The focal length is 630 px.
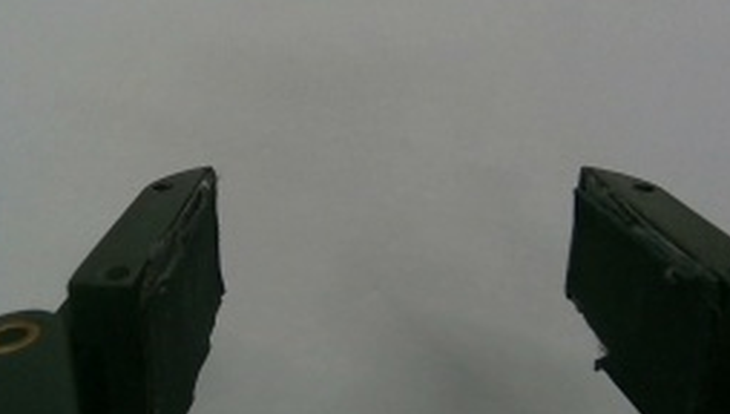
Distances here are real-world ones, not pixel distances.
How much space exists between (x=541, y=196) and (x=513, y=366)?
43 millimetres

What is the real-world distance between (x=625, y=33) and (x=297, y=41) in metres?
0.10

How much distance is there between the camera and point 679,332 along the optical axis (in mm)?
75

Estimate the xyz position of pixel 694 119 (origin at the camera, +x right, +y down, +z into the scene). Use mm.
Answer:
(88, -24, 169)

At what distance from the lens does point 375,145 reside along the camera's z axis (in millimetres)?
159

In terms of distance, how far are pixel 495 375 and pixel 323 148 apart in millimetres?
67

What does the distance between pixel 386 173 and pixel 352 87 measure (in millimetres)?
28

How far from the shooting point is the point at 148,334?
6.8 centimetres

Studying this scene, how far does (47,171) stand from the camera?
0.15 metres

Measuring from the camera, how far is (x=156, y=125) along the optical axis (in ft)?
0.52

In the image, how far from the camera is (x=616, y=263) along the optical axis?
8.7 centimetres

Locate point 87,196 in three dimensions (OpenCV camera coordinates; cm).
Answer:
(-6.7, -0.2, 14.8)

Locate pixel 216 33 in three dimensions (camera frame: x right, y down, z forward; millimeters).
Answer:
(-42, -50, 174)

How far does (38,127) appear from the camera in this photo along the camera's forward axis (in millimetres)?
156

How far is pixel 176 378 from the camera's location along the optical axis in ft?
0.25

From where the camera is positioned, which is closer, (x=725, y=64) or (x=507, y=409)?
(x=507, y=409)

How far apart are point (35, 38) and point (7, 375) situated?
139mm

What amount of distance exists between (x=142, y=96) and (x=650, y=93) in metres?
0.14

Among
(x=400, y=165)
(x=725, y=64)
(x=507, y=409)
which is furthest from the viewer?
(x=725, y=64)

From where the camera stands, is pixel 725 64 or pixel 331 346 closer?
pixel 331 346

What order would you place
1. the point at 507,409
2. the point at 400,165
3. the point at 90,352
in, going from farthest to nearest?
the point at 400,165 > the point at 507,409 > the point at 90,352

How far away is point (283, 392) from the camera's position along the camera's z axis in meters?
0.13

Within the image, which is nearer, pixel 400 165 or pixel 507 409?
pixel 507 409
